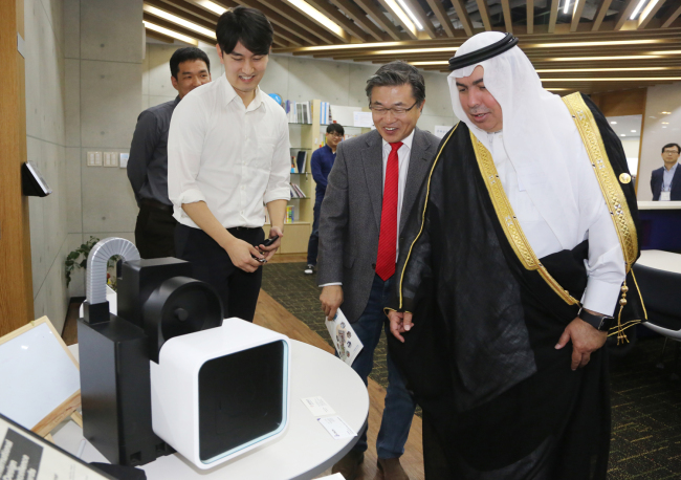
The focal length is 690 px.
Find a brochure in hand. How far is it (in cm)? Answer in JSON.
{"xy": [344, 337], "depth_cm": 224.7}
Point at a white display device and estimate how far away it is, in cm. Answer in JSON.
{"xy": [221, 391], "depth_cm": 140.2}
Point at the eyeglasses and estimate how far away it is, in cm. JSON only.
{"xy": [394, 109], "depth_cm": 233.9}
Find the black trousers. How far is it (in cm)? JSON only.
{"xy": [222, 268], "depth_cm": 234.8}
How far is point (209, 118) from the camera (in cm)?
227.3
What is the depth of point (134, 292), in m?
1.448
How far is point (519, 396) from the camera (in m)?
2.058
